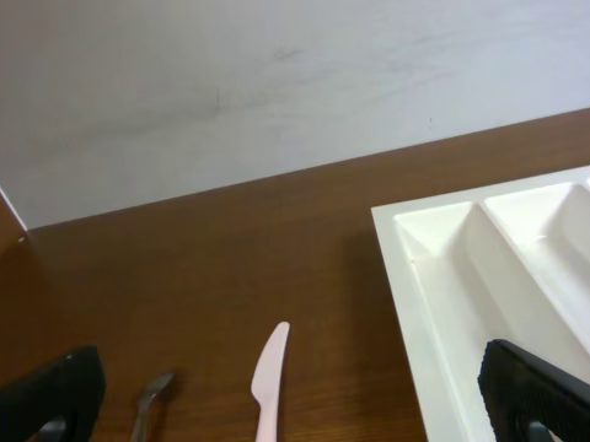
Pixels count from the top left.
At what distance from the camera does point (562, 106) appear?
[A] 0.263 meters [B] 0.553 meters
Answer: B
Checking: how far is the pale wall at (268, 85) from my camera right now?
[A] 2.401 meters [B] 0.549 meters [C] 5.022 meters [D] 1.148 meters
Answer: B
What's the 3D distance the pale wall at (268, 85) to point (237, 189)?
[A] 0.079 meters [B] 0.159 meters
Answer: B
